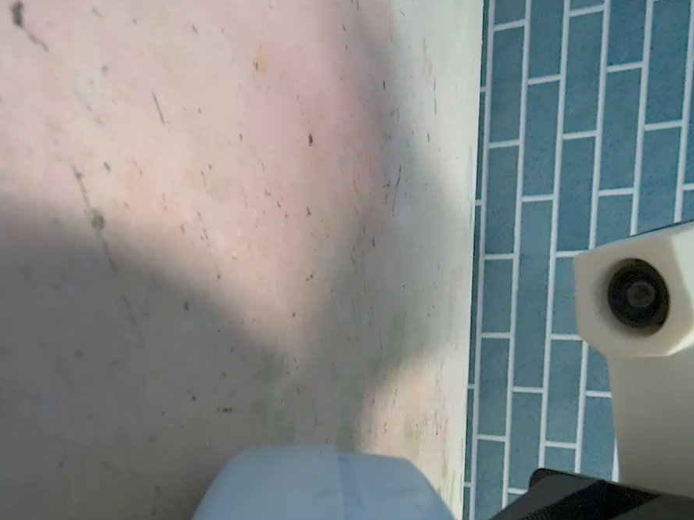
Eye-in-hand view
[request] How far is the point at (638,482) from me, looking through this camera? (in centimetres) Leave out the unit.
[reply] 14.8
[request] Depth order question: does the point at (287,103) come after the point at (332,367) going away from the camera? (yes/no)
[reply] no
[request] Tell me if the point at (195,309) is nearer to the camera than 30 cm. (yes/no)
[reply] yes
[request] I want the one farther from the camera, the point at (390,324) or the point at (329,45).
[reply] point at (390,324)
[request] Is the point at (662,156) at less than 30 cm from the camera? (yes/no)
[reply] no
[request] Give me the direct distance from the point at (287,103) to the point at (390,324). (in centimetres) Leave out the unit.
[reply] 13.8
